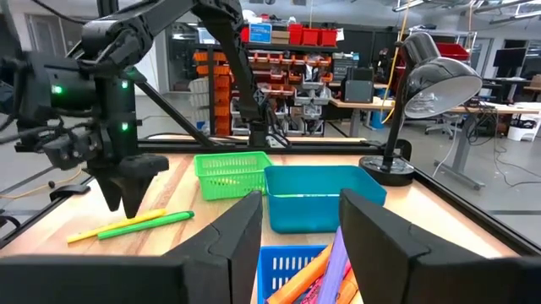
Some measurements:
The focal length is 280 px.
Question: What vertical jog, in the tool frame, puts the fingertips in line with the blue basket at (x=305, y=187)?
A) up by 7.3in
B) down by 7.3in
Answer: B

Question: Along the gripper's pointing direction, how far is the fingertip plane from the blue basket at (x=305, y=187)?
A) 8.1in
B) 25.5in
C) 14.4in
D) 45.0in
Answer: C

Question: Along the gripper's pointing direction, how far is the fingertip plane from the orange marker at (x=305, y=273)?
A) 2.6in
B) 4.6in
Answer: B

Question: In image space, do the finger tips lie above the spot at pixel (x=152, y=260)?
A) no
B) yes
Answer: B

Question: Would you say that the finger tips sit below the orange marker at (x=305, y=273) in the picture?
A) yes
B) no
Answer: B

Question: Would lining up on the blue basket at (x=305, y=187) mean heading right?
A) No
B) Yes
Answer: B

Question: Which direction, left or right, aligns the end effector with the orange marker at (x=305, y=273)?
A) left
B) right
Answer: B

